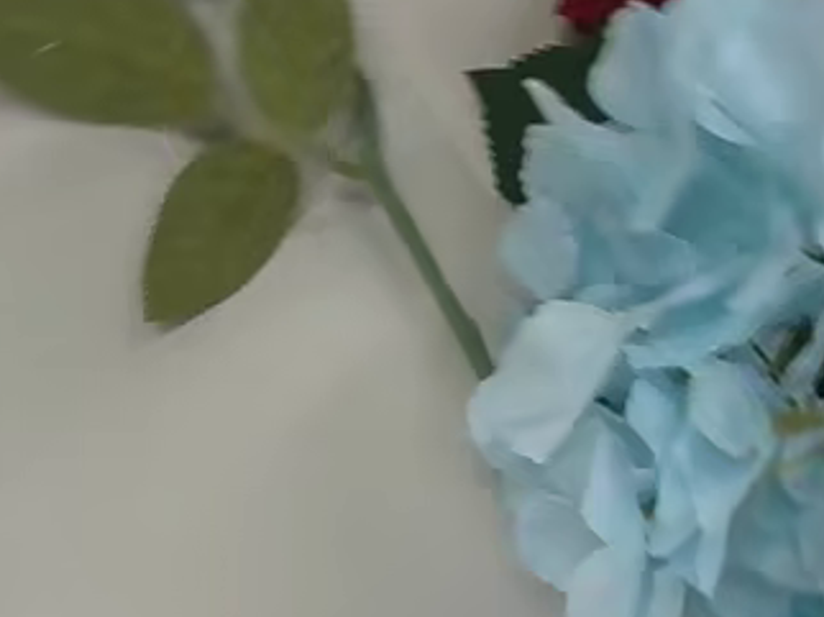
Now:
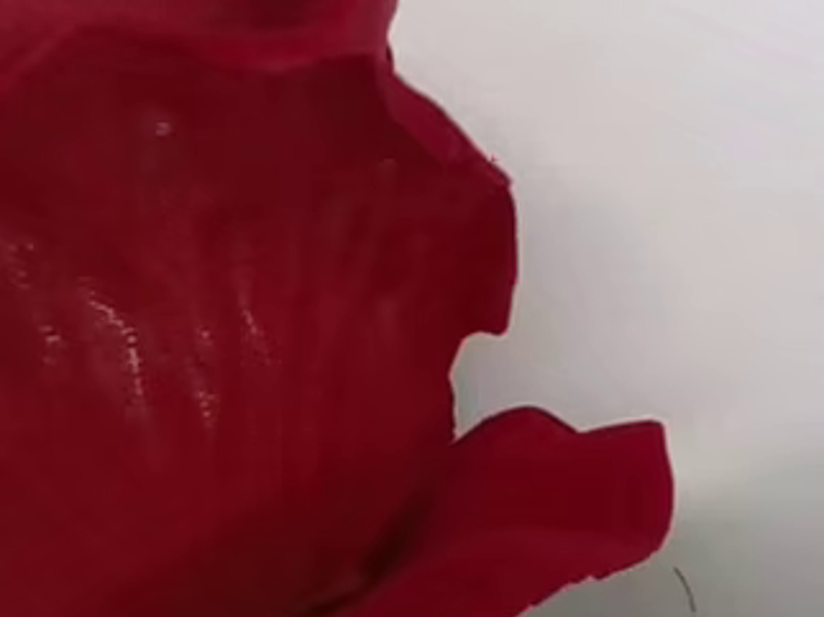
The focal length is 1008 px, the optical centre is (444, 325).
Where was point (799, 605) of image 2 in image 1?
out of view
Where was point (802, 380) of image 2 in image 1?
out of view
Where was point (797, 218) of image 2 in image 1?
out of view
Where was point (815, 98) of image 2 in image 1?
out of view
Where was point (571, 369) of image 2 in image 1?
out of view
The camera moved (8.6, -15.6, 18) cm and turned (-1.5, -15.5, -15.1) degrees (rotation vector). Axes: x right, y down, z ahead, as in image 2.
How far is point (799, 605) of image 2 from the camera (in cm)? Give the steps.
In image 1: out of view, so can't triangulate
Estimated depth ~ 11.6 cm
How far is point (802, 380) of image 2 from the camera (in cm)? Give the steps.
In image 1: out of view, so can't triangulate
Estimated depth ~ 11.9 cm
